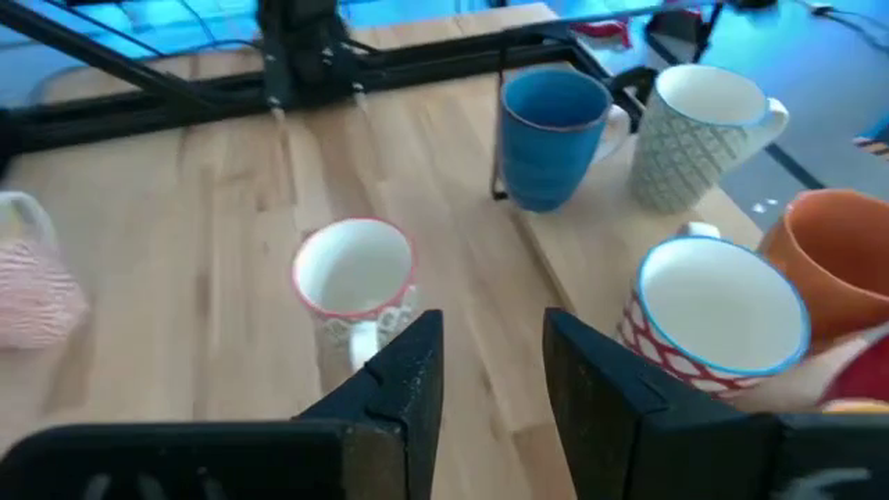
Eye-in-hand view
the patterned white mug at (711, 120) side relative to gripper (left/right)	right
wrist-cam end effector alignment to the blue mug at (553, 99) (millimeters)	right: 75, up: 42
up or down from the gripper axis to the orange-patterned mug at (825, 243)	down
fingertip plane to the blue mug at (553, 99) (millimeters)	310
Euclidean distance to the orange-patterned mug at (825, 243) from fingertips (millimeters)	326
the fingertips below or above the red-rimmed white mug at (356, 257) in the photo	below
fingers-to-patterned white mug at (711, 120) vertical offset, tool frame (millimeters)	up: 27
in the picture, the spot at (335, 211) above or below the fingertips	above
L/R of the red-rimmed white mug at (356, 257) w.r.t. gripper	left
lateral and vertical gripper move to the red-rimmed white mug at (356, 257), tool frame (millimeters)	left: 84, down: 70
